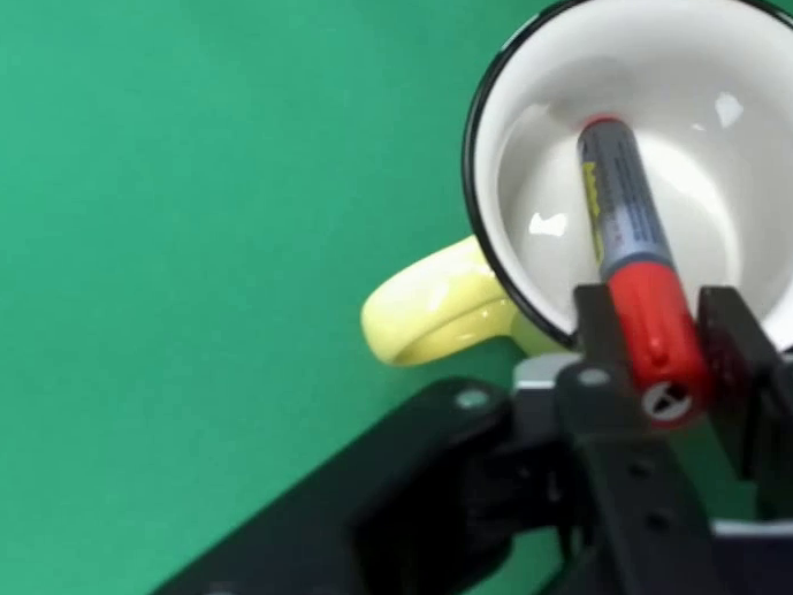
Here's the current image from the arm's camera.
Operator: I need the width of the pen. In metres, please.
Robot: about 0.014 meters
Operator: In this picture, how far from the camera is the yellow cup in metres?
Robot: about 0.188 meters
